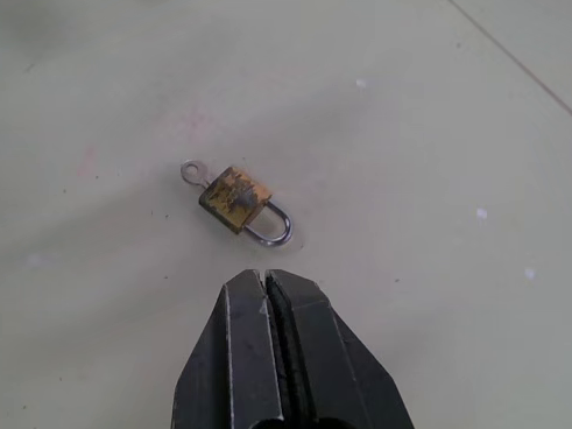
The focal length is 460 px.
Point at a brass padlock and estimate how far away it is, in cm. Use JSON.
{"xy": [234, 198], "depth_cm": 19.9}
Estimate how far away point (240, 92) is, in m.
0.233
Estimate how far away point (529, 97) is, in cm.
25.9
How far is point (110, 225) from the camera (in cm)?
19.4
